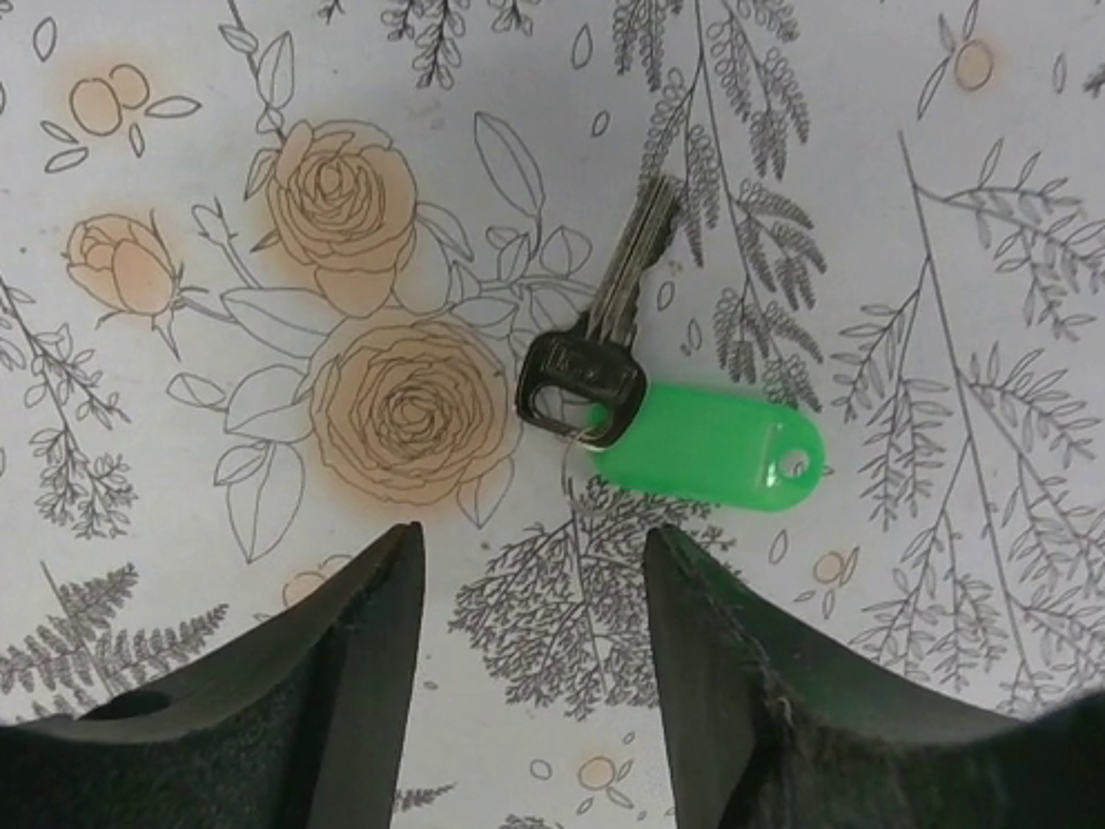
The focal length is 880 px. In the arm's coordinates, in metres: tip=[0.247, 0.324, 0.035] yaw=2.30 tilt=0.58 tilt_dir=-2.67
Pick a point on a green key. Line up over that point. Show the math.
Green key: pixel (693, 444)
Where the gripper would land: (513, 481)
Error right in the image: about 0.036 m
Error up in the image: about 0.008 m
Image right, in the arm's axes = (cos(yaw), sin(yaw)) = (cos(2.30), sin(2.30)) = (-0.666, 0.746)
Image up, in the arm's axes = (-sin(yaw), cos(yaw)) = (-0.746, -0.666)
Move = error right * image right + error up * image up = 0.036 * (-0.666, 0.746) + 0.008 * (-0.746, -0.666) = (-0.030, 0.022) m
Target = tip + move = (0.247, 0.324) + (-0.030, 0.022) = (0.217, 0.346) m
Distance to move = sqrt((-0.030)^2 + 0.022^2) = 0.037 m
Lined up to begin with (within 0.02 m)? 0.037 >= 0.02, so no
